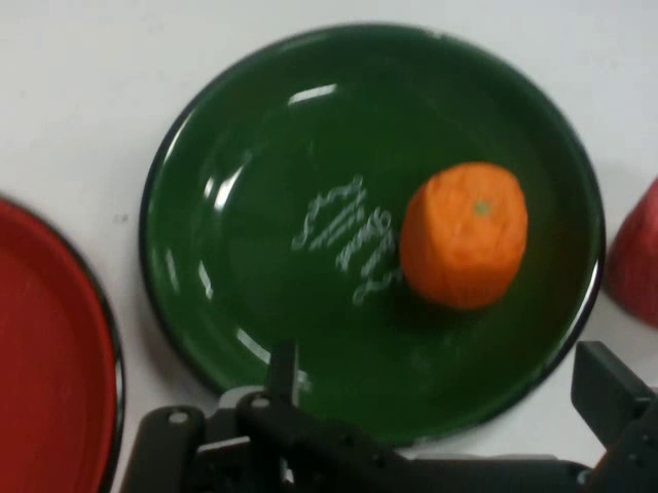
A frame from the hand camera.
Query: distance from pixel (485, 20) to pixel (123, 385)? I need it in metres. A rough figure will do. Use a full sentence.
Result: The straight-line distance between pixel (485, 20) and pixel (123, 385) is 0.29m.
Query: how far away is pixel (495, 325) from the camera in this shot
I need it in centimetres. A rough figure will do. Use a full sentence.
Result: From the lens, pixel (495, 325) is about 30cm away.
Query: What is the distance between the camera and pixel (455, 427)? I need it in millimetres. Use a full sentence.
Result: Pixel (455, 427) appears at a camera distance of 260mm.
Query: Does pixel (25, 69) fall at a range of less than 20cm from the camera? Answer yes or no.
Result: No.
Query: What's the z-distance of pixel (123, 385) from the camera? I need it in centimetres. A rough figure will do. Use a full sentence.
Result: The distance between the lens and pixel (123, 385) is 26cm.
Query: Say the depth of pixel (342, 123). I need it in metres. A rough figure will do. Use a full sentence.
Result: Relative to the camera, pixel (342, 123) sits at a depth of 0.34m.
